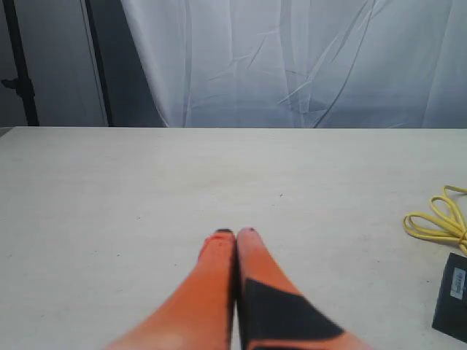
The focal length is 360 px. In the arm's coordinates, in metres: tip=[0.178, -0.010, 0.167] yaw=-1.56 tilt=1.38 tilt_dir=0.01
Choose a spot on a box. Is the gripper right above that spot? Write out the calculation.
Box: pixel (452, 297)
Spot straight below the gripper: below the picture
Gap right in the picture ~ 0.182 m
Gap up in the picture ~ 0.109 m
Picture right, in the arm's axes = (cos(yaw), sin(yaw)) = (cos(-1.56), sin(-1.56)) = (0.011, -1.000)
Picture up, in the arm's axes = (-sin(yaw), cos(yaw)) = (1.000, 0.011)
Move = gap right * picture right + gap up * picture up = 0.182 * (0.011, -1.000) + 0.109 * (1.000, 0.011) = (0.111, -0.181) m
Target = tip + move = (0.178, -0.010) + (0.111, -0.181) = (0.289, -0.191) m
Distance to move = sqrt(0.111**2 + (-0.181)**2) = 0.212 m
Lined up (within 0.02 m)? 0.212 >= 0.02, so no
